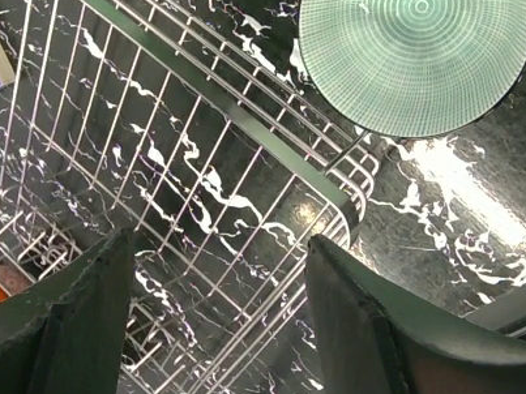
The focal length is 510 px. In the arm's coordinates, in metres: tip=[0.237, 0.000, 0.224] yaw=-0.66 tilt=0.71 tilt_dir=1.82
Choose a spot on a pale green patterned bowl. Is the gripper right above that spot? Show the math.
Pale green patterned bowl: at (418, 26)
Going straight down, the gripper lands at: (386, 102)
Offset right in the picture ≈ 0.008 m
Offset up in the picture ≈ 0.038 m
Picture right, in the arm's axes = (cos(yaw), sin(yaw)) = (cos(-0.66), sin(-0.66)) = (0.790, -0.613)
Picture up, in the arm's axes = (-sin(yaw), cos(yaw)) = (0.613, 0.790)
Move = offset right × picture right + offset up × picture up = 0.008 × (0.790, -0.613) + 0.038 × (0.613, 0.790) = (0.030, 0.025) m
Goal = tip + move = (0.237, 0.000) + (0.030, 0.025) = (0.267, 0.025) m
Distance to move = √(0.030² + 0.025²) = 0.039 m
Lined up (within 0.02 m)? 0.039 ≥ 0.02, so no
